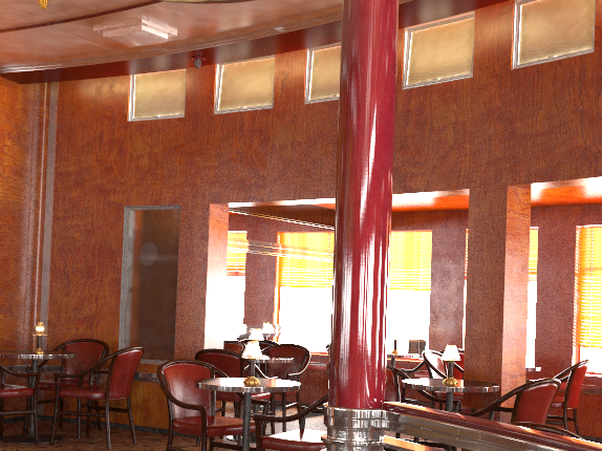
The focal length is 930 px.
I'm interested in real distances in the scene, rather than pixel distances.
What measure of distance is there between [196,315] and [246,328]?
31.4 inches

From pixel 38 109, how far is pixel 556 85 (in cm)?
525

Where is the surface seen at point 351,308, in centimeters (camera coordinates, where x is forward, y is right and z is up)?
(325, 18, -29)

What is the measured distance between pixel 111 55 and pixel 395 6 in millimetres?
4923

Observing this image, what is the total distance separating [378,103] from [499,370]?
334 cm

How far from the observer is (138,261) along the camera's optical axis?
8.67 m

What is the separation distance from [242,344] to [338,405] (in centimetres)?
566

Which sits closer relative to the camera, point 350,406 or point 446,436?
point 446,436

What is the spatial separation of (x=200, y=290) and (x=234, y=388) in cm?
295

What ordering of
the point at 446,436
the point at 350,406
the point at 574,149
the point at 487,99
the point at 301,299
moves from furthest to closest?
the point at 301,299, the point at 487,99, the point at 574,149, the point at 350,406, the point at 446,436

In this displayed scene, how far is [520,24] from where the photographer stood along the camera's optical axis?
20.8 feet

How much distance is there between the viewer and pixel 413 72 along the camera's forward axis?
7.01 meters

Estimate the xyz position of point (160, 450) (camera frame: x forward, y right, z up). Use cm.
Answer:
(738, -111, -179)

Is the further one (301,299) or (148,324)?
(301,299)

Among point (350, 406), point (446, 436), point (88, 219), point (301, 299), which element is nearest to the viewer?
point (446, 436)

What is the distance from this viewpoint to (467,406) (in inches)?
249

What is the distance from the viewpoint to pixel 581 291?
29.1ft

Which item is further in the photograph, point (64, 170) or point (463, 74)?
point (64, 170)

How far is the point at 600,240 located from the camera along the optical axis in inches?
345

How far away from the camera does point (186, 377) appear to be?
609 centimetres

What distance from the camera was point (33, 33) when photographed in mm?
7346

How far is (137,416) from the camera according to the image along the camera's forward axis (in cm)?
846

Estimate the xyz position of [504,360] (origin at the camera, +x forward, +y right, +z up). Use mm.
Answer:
(6155, 1372, -906)
